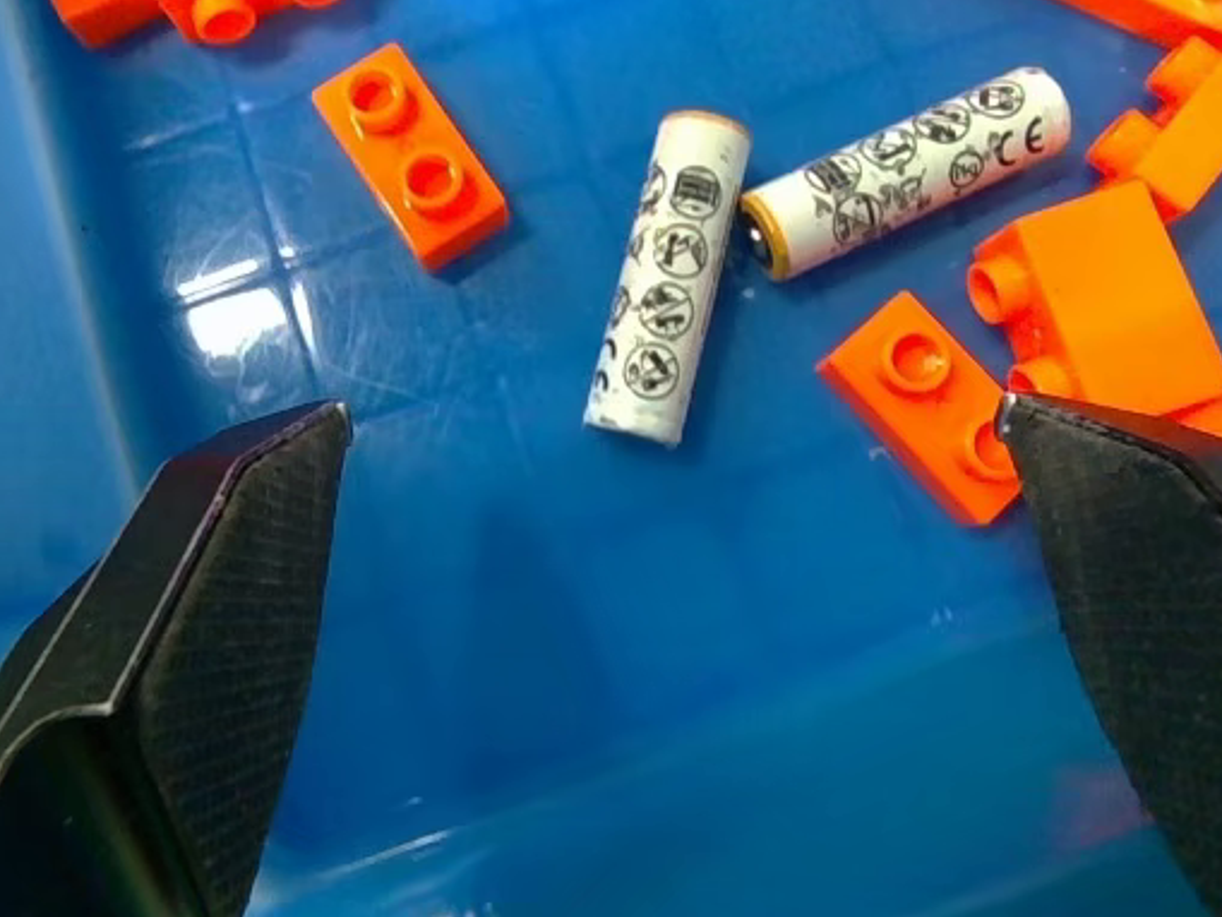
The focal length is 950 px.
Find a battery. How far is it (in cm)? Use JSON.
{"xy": [987, 135], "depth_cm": 13.4}
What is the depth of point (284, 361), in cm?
13.7
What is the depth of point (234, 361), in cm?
13.7
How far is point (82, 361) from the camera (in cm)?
13.0
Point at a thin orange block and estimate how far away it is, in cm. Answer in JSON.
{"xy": [908, 378], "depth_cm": 13.0}
